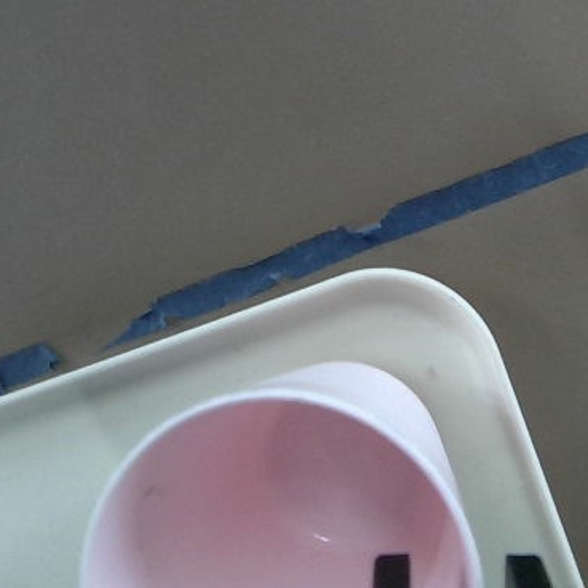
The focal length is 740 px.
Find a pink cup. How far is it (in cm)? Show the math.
Position in the image: (283, 483)
Opposite edges: (114, 475), (452, 475)
Size in the image = 452 - 114 = 338 px
Physical size ≈ 9.1 cm
Depth = focal length × physical size / size in the image = 740 × 9.1 / 338 = 19.9 cm
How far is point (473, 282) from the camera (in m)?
0.221
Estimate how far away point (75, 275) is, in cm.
23.2
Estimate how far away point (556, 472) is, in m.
0.217
